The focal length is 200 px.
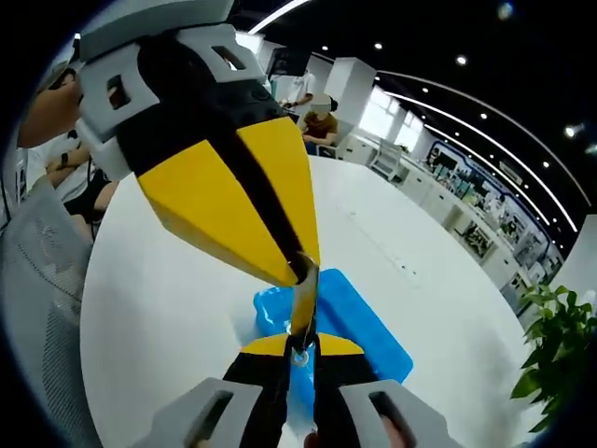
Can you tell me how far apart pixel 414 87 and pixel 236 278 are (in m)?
5.05

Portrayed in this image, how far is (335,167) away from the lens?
83.0cm

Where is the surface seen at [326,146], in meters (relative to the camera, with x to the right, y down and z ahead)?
(0.266, -0.969, 1.966)

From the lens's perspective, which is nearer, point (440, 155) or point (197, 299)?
point (197, 299)

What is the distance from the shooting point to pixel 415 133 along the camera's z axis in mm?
4684

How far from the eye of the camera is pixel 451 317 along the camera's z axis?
31.9cm

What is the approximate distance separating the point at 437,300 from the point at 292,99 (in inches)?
104.75

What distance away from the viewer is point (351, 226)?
46.8 centimetres

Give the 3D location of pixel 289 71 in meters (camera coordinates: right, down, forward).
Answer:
(-0.108, -1.514, 1.347)

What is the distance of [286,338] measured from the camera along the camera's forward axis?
90 mm

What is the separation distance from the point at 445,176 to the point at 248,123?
509.8cm

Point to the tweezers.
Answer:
[304,298]

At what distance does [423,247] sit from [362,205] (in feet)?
0.78

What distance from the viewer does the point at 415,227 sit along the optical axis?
2.027ft

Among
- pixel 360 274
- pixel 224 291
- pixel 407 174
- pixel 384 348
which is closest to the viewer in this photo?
pixel 384 348

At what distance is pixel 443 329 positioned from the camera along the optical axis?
0.29 metres

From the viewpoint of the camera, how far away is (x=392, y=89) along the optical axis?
3565mm

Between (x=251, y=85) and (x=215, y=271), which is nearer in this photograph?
(x=251, y=85)
